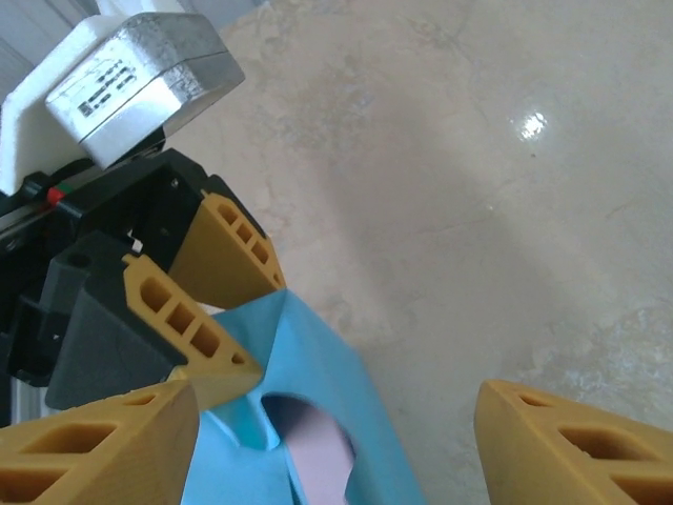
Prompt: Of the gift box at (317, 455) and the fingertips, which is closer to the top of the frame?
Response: the fingertips

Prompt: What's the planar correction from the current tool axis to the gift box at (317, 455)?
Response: 0.7 cm to the left, then 5.5 cm down

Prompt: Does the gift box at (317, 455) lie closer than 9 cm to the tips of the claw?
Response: yes

